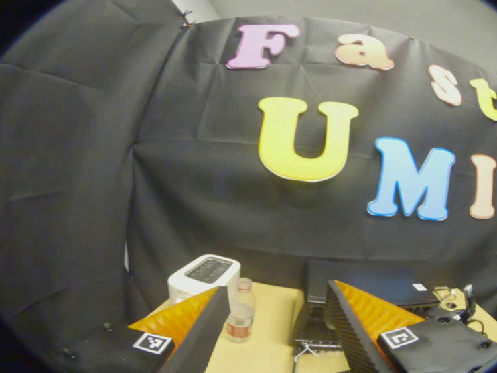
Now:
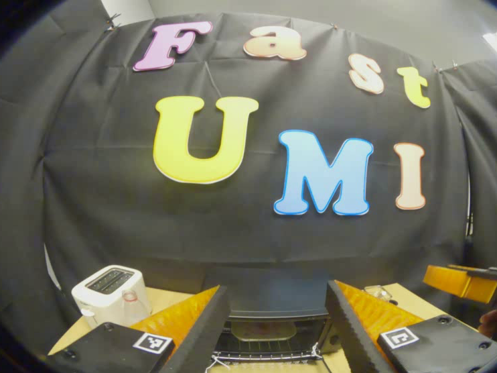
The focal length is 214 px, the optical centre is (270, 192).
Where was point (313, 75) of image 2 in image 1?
[401, 85]
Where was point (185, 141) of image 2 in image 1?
[291, 140]
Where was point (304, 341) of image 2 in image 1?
hidden
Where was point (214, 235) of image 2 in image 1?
[311, 230]
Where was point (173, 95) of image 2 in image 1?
[275, 96]
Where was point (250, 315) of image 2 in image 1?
hidden
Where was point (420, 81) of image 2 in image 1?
[491, 93]
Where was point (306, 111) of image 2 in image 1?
[397, 119]
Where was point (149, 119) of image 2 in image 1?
[251, 117]
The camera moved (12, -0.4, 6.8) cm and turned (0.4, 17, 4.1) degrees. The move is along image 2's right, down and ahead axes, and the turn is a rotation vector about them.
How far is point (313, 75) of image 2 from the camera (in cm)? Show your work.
In image 1: (401, 85)
Lens distortion: too large to triangulate
Estimated depth ≈ 70.2 cm
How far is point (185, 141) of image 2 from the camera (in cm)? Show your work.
In image 1: (291, 140)
Lens distortion: too large to triangulate
Estimated depth ≈ 64.4 cm
